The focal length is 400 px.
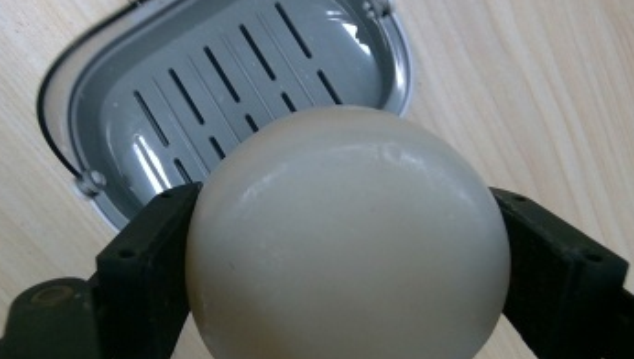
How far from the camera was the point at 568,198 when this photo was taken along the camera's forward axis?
0.769 feet

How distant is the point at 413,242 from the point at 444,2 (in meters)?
0.159

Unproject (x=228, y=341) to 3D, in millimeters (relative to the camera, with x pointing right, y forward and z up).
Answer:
(-18, 79, -32)

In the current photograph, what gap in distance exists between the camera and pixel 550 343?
73 mm

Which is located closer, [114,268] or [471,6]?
[114,268]

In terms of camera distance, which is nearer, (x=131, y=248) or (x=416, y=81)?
(x=131, y=248)

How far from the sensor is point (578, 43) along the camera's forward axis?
21.0 cm

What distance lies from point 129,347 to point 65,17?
0.159 m

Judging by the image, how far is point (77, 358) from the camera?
0.050 meters

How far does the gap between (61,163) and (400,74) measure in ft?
0.547

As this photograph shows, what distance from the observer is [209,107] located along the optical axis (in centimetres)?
18.2

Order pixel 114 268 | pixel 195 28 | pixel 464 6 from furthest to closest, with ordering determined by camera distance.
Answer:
pixel 464 6 > pixel 195 28 > pixel 114 268

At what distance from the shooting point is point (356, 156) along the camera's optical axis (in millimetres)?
70

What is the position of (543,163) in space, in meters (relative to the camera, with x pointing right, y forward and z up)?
(0.126, 0.226, 0.009)

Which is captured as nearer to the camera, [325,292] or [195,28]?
[325,292]

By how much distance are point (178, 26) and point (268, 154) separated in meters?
0.129

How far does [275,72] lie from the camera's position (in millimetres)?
184

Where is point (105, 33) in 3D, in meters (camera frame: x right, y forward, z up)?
(-0.092, 0.170, 0.063)

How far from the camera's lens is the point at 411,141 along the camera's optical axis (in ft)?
0.237

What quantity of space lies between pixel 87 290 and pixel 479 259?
0.070 m

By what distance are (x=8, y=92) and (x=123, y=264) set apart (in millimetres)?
159

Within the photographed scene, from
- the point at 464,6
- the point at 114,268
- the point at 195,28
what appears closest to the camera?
the point at 114,268

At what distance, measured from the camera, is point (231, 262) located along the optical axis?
7.4cm
